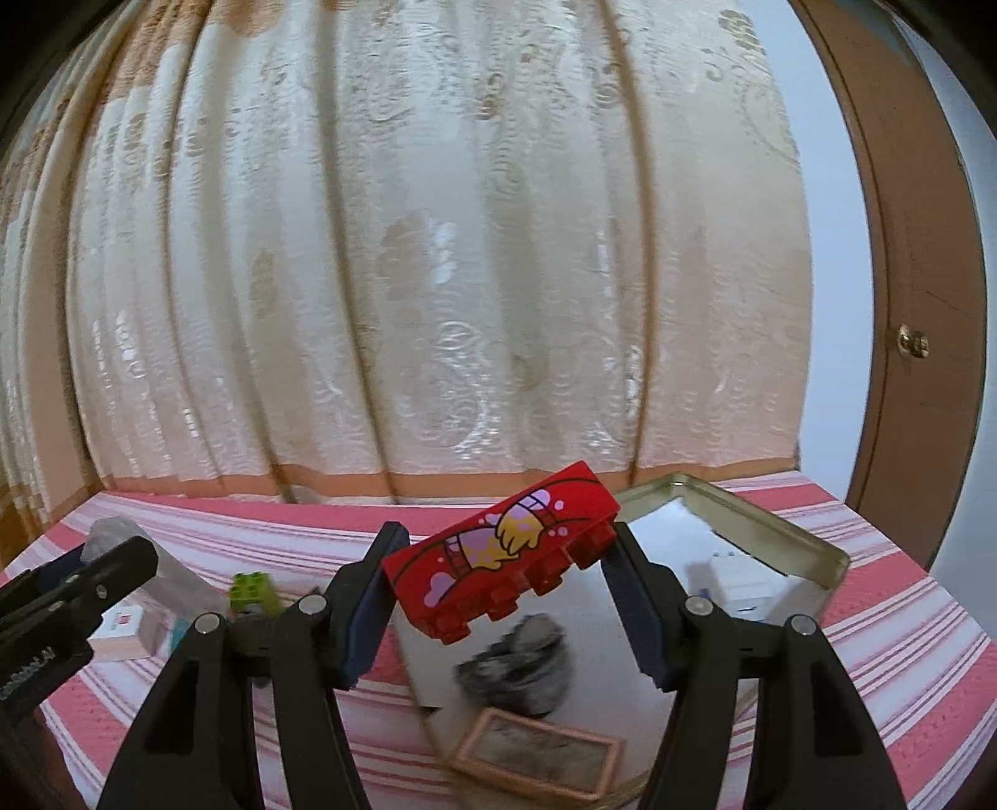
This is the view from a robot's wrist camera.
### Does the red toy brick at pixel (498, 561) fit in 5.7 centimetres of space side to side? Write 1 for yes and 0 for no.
1

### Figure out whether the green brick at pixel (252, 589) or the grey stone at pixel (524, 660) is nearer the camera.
The grey stone

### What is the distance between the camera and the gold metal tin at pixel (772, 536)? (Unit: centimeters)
25.0 centimetres

